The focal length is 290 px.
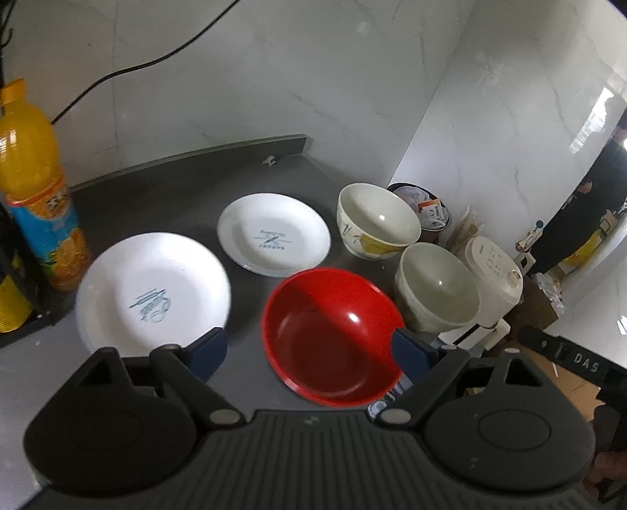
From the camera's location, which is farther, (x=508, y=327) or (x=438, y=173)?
(x=438, y=173)

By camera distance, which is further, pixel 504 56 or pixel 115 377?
pixel 504 56

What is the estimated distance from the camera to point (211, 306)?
1.186 feet

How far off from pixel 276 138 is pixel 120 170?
0.350 metres

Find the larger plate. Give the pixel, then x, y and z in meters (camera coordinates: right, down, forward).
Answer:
[152,290], at (-0.224, 0.038, 0.360)

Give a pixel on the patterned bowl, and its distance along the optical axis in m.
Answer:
(376, 222), 0.563 m

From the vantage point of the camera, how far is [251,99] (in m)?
0.504

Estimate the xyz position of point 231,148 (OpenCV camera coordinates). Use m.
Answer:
(-0.169, -0.236, 0.551)

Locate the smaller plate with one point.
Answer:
[274, 235]

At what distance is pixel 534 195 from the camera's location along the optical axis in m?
0.750

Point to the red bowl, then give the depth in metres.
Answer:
(333,334), 0.382 metres

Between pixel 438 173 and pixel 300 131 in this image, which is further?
pixel 438 173

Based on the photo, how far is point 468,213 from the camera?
0.859 meters

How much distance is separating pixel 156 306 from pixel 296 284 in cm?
19.4

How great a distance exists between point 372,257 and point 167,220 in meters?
0.360

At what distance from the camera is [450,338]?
0.729 m

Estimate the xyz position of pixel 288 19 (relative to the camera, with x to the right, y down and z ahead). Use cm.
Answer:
(-4.8, -45.8, 40.3)

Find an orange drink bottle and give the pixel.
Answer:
[37, 184]

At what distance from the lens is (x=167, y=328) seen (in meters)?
0.337

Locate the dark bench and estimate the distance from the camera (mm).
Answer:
[164, 188], 493 mm

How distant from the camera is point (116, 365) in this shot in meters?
0.072

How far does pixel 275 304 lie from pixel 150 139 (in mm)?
377

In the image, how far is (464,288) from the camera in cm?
45.0
